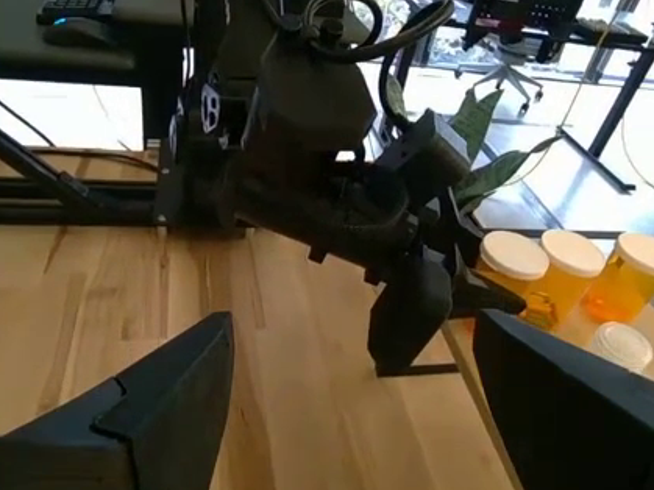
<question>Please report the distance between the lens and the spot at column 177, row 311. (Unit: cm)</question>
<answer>52.5 cm</answer>
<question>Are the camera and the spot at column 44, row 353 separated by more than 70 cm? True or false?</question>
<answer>false</answer>
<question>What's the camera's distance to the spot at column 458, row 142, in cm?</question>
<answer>34.9 cm</answer>
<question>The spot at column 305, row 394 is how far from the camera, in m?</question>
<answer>0.475 m</answer>
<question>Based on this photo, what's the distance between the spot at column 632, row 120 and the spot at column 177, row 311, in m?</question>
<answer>4.109 m</answer>
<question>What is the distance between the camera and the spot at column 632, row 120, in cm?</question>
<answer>372.4 cm</answer>
